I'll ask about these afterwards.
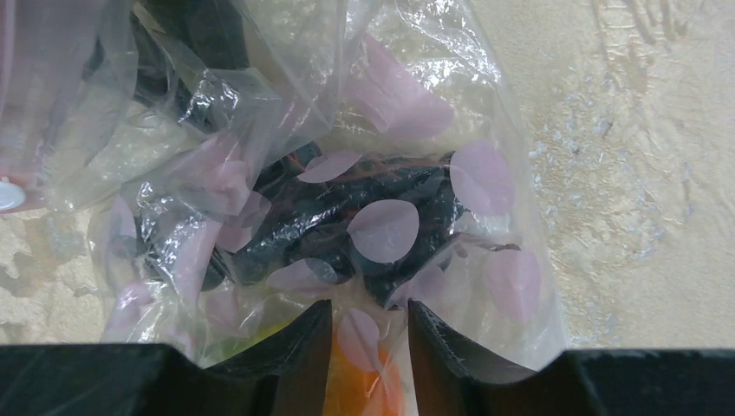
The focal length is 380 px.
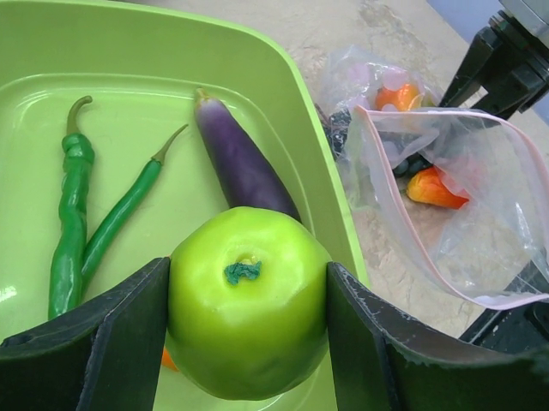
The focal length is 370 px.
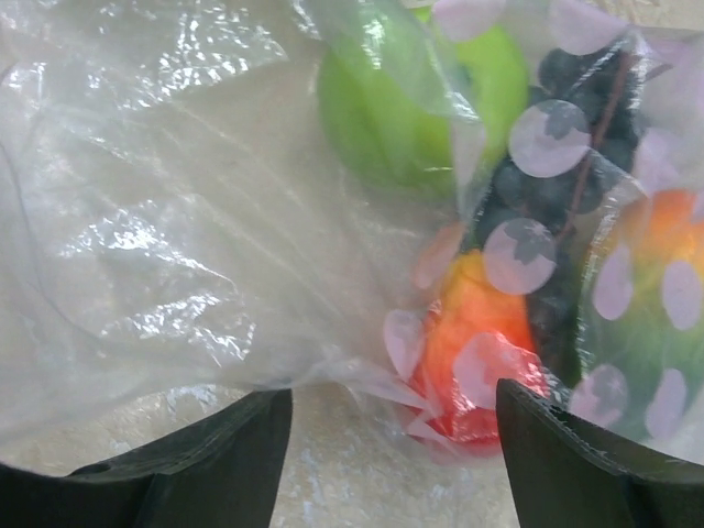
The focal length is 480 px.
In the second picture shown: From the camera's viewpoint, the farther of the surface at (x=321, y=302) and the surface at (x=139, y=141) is the surface at (x=139, y=141).
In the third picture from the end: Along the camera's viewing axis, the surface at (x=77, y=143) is 0.146m out.
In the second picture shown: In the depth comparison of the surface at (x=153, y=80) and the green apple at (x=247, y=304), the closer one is the green apple at (x=247, y=304).
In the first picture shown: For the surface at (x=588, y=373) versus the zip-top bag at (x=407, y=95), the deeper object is the zip-top bag at (x=407, y=95).
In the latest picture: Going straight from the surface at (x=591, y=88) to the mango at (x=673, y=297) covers 0.079m.
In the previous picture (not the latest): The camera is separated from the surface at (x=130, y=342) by 0.099m.
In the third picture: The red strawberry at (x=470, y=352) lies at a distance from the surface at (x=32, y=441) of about 0.177m.
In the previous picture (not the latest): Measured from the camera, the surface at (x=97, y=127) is 0.335m away.
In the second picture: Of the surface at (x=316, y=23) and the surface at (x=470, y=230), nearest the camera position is the surface at (x=470, y=230).
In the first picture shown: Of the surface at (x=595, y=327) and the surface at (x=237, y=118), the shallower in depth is the surface at (x=237, y=118).
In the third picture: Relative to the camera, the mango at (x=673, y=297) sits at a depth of 0.158m.
